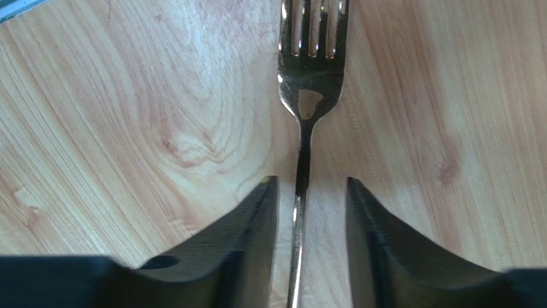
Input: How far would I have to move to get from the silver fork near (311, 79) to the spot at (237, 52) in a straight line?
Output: approx. 2.8 centimetres
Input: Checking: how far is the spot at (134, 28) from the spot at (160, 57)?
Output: approx. 1.3 centimetres
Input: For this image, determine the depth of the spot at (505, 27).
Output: approx. 12.6 centimetres
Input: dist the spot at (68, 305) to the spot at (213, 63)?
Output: approx. 12.0 centimetres
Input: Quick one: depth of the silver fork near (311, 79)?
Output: approx. 14.1 centimetres
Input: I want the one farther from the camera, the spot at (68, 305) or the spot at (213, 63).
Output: the spot at (213, 63)
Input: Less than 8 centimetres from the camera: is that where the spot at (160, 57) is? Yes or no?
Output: no
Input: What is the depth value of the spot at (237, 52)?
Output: approx. 14.2 centimetres
